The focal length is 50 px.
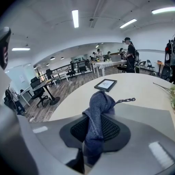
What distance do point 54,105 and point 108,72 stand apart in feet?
11.04

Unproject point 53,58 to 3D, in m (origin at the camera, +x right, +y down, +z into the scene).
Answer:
(-3.420, -2.784, 4.282)

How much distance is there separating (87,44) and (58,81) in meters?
3.30

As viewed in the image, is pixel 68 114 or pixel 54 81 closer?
pixel 68 114

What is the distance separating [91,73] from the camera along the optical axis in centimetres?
380.8

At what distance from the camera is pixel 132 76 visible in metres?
0.39

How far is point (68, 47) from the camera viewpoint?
298.7 cm

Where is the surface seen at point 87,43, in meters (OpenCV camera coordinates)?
(-0.067, -3.045, 2.963)

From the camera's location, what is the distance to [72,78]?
364.5 cm

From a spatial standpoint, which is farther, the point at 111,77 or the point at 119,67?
the point at 119,67

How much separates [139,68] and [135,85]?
4.33 m

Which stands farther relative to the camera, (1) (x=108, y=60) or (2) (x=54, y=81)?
(2) (x=54, y=81)

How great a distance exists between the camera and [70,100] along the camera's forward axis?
0.32 metres

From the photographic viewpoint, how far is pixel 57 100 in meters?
1.71

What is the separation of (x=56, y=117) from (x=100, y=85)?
1.087 feet

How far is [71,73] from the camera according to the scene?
3.25 meters

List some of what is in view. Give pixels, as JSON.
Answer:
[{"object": "cloth", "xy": [97, 106]}, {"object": "thin dark cord", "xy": [125, 100]}]

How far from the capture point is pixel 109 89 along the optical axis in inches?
11.56
